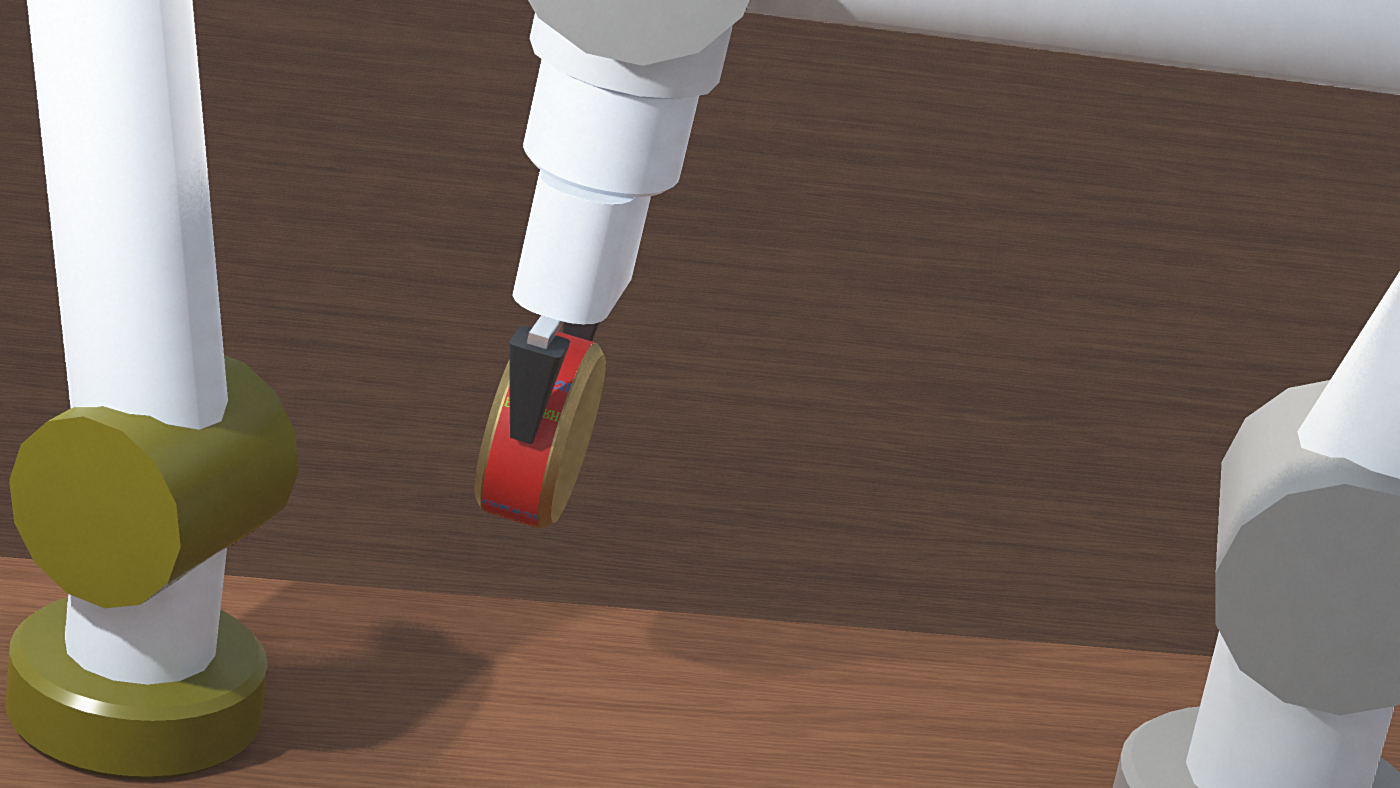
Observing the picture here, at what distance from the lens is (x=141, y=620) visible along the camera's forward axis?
132.3 centimetres

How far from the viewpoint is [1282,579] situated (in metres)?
1.31

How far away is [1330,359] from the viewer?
170.85 inches

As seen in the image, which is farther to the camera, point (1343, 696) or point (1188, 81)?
point (1188, 81)

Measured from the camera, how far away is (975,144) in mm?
4921

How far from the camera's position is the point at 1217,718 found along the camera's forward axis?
4.518ft

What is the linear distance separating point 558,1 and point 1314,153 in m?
4.02

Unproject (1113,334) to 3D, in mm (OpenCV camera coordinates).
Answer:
(556, -80, 4299)

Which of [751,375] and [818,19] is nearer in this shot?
[818,19]

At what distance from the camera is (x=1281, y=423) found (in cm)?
136.6

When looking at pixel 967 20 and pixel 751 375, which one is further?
pixel 751 375

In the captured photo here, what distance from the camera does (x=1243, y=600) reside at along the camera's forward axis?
4.313 ft

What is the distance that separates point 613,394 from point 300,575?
25.53 inches

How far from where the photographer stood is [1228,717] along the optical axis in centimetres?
137.1

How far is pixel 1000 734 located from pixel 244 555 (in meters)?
1.97

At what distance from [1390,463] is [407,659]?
1.489 ft

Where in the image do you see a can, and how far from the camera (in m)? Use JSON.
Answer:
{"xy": [555, 447], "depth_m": 1.360}

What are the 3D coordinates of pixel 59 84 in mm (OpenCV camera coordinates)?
(-250, -121, 1249)
